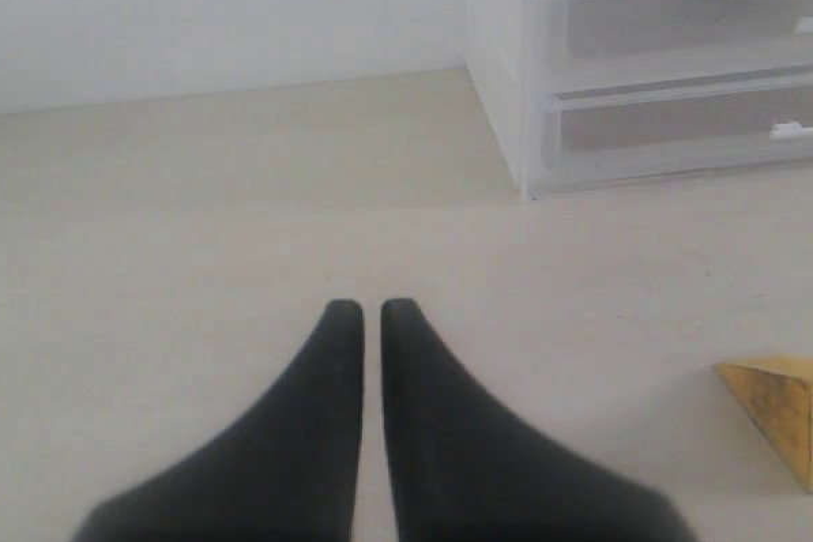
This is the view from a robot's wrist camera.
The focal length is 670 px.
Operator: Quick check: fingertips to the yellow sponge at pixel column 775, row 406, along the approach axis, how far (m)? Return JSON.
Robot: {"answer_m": 0.137}
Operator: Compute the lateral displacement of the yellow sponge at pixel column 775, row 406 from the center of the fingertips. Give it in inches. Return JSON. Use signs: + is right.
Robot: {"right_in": 6.7}
